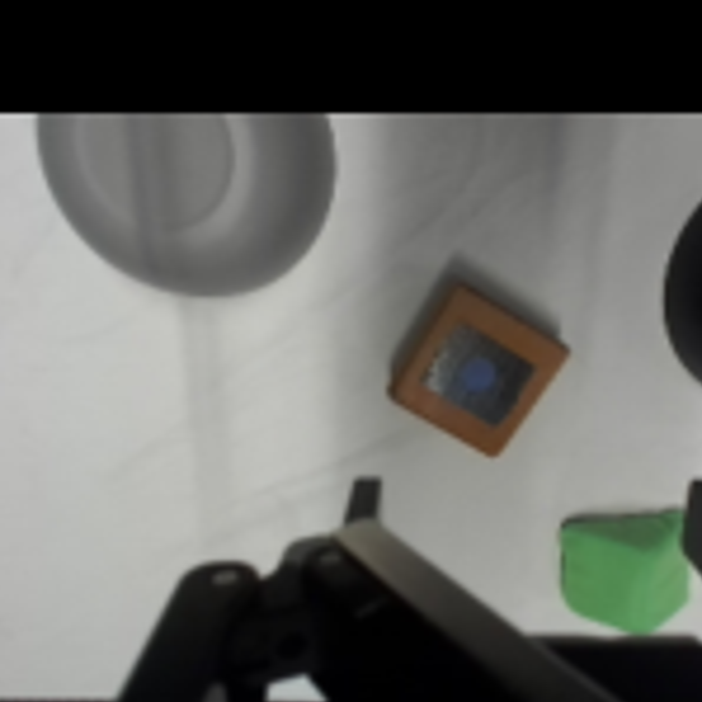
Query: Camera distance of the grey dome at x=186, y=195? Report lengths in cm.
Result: 38.3 cm
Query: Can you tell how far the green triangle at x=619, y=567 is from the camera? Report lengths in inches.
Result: 15.0 in
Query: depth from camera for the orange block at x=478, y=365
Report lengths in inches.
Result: 14.3 in
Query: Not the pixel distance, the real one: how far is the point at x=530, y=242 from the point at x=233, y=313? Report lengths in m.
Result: 0.207 m
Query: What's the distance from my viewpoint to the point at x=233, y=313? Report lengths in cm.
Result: 41.1 cm
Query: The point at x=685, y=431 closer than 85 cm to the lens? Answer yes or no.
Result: yes
